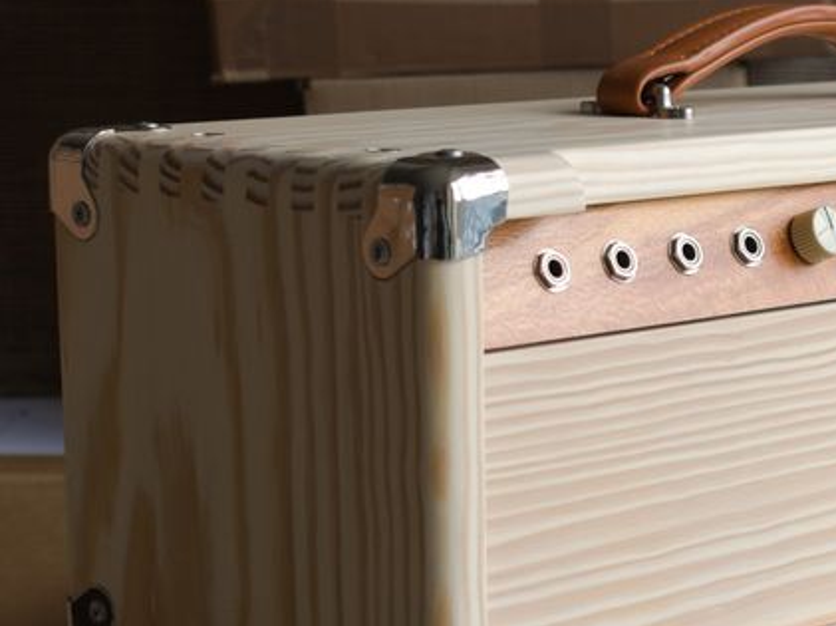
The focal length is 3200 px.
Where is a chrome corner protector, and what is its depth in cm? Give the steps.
Position in the image: (433, 209)
Edge pixels: (364, 251), (503, 171)
Apparent size = √((503 - 364)² + (251 - 171)²) = 160 px
True size ≈ 5.5 cm
Distance = focal length × true size / apparent size = 3200 × 5.5 / 160 = 110.0 cm
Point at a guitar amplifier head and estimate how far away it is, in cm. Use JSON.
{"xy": [697, 376], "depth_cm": 119.9}
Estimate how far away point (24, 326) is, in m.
1.888
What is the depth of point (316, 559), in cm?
115.8
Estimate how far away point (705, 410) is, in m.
1.202
